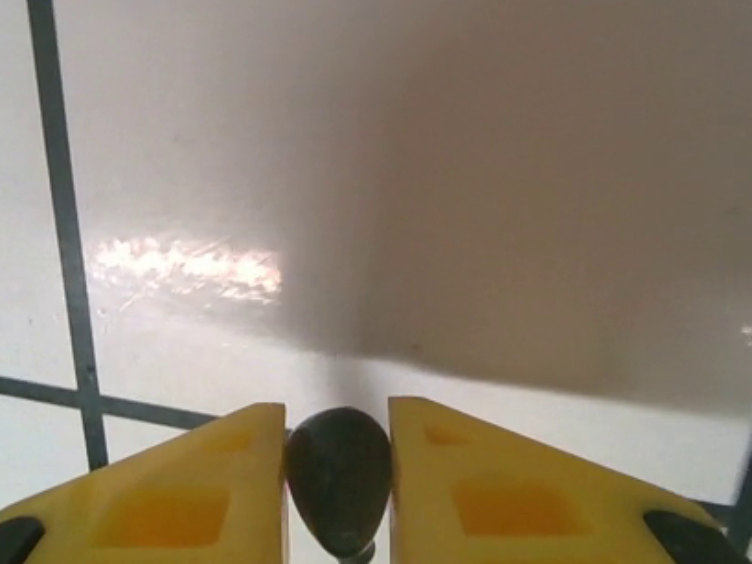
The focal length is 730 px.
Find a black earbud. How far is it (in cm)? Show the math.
Location: (342, 476)
Endpoints: (339, 408), (339, 561)
Size in pixels = 561 − 408 = 153 px
Physical size ≈ 1.8 cm
Distance from the camera = focal length × physical size / size in pixels = 730 × 1.8 / 153 = 8.6 cm
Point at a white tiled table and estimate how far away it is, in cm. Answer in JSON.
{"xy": [469, 2], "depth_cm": 8.3}
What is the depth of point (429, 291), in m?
0.098
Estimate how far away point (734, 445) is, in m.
0.096
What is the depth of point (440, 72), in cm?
8.7
